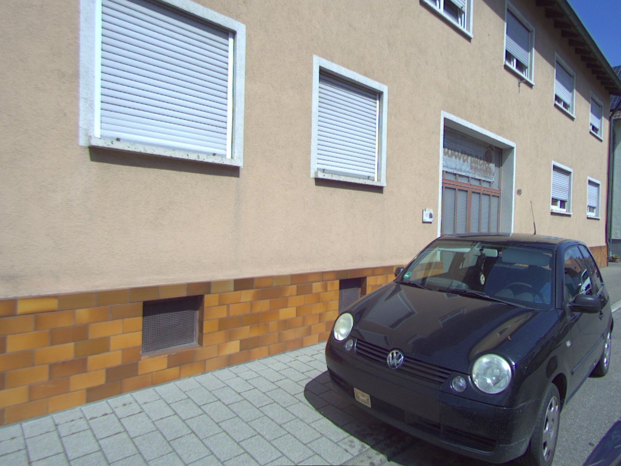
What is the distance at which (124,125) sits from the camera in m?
3.30

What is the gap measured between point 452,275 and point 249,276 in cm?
230

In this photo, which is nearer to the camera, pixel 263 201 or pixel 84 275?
pixel 84 275

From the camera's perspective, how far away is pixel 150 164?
3396 millimetres

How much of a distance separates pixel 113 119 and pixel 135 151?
0.29 metres

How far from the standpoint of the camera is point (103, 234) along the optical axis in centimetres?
317

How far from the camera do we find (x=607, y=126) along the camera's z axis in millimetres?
15075

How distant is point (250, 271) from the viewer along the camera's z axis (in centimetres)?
409

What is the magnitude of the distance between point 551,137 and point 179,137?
1050cm

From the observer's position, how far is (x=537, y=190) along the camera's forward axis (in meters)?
9.79

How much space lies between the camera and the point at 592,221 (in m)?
13.8

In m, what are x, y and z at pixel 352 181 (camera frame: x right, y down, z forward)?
(0.56, -0.65, 5.10)

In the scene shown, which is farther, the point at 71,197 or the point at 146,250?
the point at 146,250

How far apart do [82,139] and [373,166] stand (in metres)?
3.65

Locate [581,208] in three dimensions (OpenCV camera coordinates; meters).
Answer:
(9.16, -0.79, 12.75)

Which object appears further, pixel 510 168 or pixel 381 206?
pixel 510 168

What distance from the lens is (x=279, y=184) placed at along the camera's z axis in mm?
4333

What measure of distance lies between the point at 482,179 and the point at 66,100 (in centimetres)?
768

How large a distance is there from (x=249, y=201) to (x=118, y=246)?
1325mm

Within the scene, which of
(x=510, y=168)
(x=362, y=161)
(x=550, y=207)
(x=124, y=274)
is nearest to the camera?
(x=124, y=274)

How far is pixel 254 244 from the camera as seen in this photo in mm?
4138

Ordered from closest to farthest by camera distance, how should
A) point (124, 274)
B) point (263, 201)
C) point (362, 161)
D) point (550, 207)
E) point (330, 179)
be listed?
point (124, 274), point (263, 201), point (330, 179), point (362, 161), point (550, 207)

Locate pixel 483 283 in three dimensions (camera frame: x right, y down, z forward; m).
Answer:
(2.20, 0.62, 4.86)
